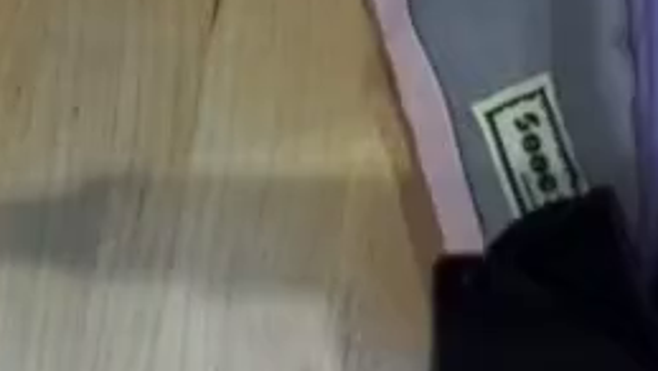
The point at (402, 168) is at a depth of 269 mm.
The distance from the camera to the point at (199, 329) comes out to 262 mm.
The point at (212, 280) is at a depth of 264 mm.
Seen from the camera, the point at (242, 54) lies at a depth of 272 mm.
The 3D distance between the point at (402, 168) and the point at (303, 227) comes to 33 mm.
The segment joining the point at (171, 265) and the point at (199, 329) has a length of 19 mm.
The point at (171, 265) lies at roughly 264 mm from the camera.
